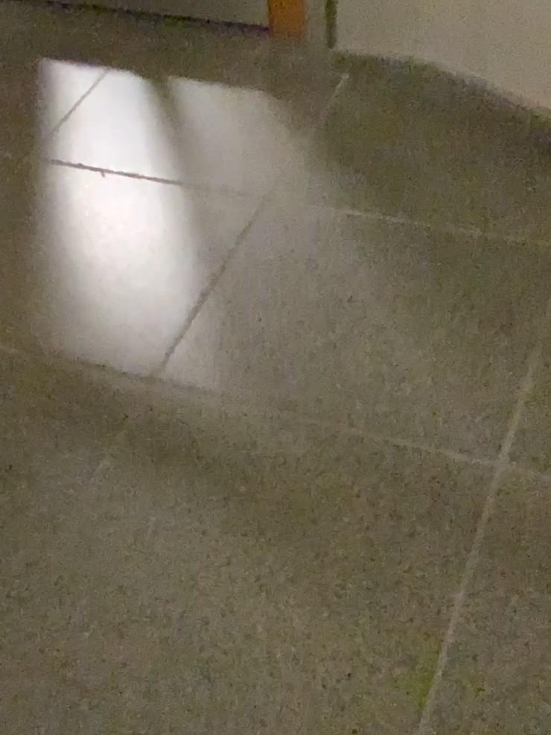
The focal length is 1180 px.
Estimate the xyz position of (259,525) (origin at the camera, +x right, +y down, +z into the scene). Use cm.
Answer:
(-3, 28, 217)

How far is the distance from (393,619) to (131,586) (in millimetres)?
456

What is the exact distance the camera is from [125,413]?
2392 millimetres

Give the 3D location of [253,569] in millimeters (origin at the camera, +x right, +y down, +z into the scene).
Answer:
(-38, 353, 2095)

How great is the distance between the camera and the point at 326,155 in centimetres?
300

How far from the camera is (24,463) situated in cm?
231

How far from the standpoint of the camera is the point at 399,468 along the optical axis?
2244 mm

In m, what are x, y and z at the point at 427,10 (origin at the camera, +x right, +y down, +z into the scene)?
(0.40, -0.94, 3.10)

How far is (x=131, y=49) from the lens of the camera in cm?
347

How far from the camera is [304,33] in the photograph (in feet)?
10.8

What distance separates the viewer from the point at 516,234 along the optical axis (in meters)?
2.73

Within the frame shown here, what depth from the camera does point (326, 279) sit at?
265 cm

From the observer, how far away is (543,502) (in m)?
2.16

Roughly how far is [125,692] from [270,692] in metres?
0.23
